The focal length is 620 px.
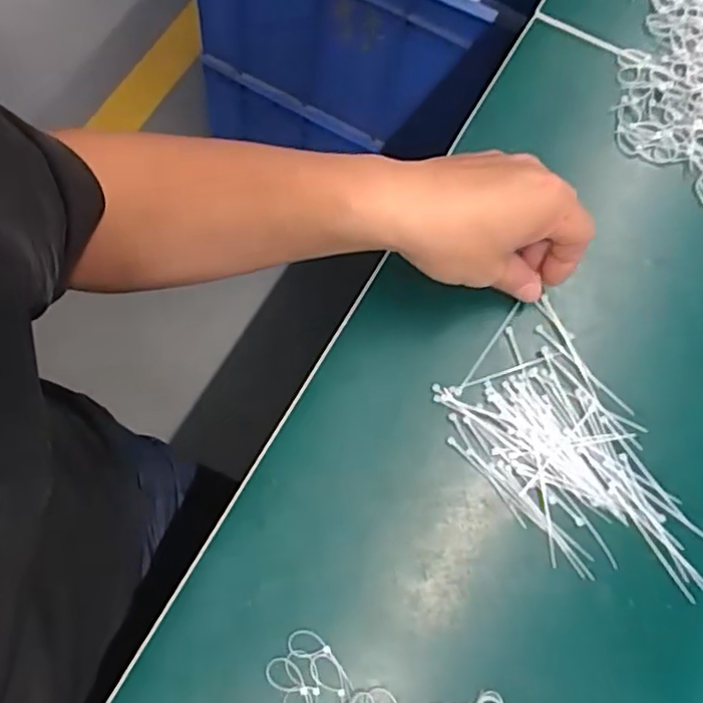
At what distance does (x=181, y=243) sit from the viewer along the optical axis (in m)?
0.35

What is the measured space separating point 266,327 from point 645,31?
0.70m

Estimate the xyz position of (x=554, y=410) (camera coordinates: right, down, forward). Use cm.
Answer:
(12.1, 3.8, 39.8)

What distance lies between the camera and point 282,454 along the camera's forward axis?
36.8 centimetres

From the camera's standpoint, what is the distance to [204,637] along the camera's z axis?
324 millimetres

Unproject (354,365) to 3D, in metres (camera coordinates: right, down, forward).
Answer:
(0.000, 0.010, 0.392)

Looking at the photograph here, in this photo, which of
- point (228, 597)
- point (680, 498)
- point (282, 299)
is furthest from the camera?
point (282, 299)

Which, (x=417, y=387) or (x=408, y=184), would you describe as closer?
(x=408, y=184)

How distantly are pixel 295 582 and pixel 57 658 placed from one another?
0.461 feet

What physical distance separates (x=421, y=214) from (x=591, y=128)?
0.22 metres

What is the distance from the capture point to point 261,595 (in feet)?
1.11

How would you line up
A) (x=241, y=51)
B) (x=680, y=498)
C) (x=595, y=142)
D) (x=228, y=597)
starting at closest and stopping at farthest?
(x=228, y=597) < (x=680, y=498) < (x=595, y=142) < (x=241, y=51)

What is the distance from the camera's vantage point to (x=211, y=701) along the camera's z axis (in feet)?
1.02

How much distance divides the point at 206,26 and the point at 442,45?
38.8 cm

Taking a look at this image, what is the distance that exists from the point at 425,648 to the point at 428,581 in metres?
0.04

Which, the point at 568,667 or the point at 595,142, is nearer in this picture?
the point at 568,667

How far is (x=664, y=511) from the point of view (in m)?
0.38

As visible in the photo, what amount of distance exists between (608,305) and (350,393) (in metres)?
0.18

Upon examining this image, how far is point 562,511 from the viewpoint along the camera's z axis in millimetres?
376

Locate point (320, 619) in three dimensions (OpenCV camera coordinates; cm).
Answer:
(-1.8, 14.8, 33.4)

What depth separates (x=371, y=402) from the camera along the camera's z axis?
0.39 metres

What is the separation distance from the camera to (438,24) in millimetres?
785

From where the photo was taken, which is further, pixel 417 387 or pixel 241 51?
pixel 241 51
